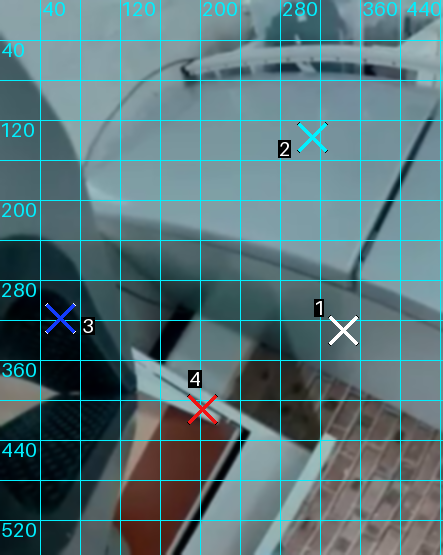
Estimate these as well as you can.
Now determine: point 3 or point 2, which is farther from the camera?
point 2
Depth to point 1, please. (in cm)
42.1
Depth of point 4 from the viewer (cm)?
29.8
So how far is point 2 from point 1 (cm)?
31.6
